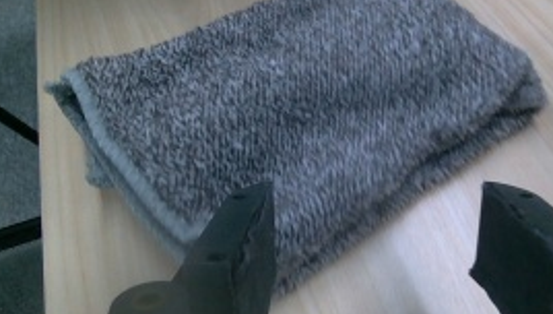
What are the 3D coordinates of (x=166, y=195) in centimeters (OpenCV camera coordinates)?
(-3.4, 1.2, 14.7)

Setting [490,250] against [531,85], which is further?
[531,85]

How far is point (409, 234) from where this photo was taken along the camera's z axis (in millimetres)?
152

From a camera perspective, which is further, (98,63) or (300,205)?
(98,63)

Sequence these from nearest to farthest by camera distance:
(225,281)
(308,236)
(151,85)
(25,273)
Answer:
(225,281) < (308,236) < (151,85) < (25,273)

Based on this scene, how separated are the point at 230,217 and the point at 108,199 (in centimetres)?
11.3

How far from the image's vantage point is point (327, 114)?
159 millimetres

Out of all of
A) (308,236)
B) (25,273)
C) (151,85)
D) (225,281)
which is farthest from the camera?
(25,273)

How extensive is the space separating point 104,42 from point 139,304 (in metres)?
0.197

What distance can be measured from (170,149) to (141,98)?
26mm

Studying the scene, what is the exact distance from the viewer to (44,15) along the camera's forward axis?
0.258 m

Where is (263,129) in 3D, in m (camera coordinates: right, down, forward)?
(-0.004, -0.009, 0.156)

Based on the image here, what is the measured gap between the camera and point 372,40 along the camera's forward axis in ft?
0.550

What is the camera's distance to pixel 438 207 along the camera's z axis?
155mm

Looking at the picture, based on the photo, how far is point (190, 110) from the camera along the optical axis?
0.522 feet

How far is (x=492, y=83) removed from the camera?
155mm

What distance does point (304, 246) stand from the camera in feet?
0.469

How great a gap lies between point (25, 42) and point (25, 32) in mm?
41

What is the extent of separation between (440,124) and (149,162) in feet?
0.326

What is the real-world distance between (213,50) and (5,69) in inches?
51.47

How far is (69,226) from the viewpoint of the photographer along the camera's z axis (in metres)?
0.182

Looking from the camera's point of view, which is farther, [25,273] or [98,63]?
[25,273]

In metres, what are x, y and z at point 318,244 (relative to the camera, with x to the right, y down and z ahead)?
(0.014, 0.029, 0.146)
